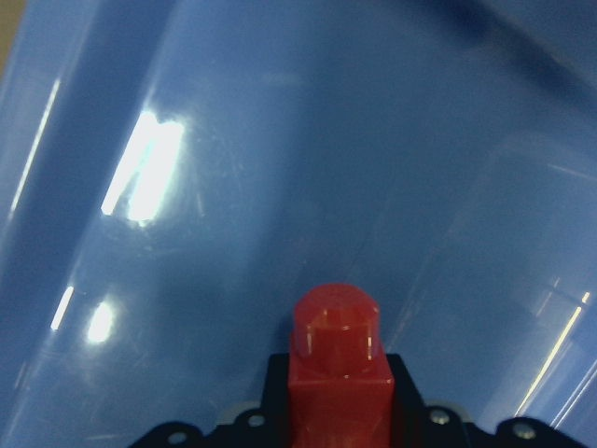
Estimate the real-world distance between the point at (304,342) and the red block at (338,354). 1 cm
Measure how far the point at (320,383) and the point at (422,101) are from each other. 11 cm
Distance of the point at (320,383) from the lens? 13 cm
